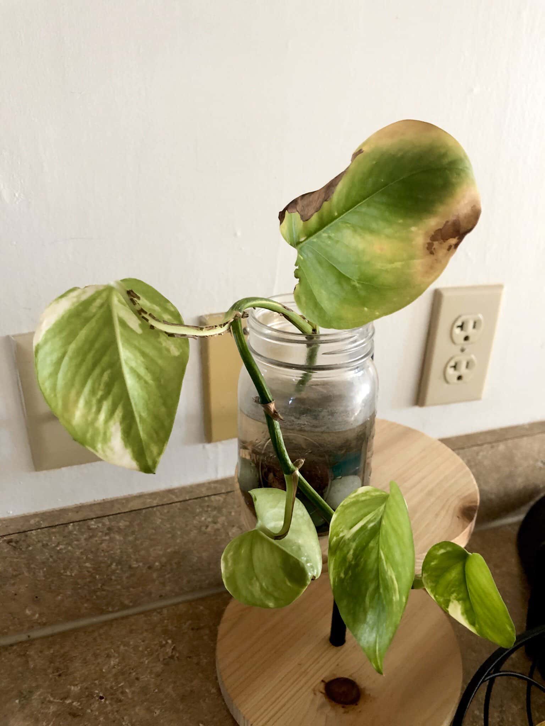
What's the distance from my viewpoint to the beige outlet cover plate at <42, 417>? Measure in cm. Roughly is fine. Number only.
68
What is the depth value of the glass mason jar? Measure in cm. Roughly is fine. Number only.
61
Which one's further back, the surface at <128, 518> or the surface at <251, 548>?
surface at <128, 518>
Find the depth of the surface at <300, 157>. Measure in cm. Roughly is fine. Number only.
68
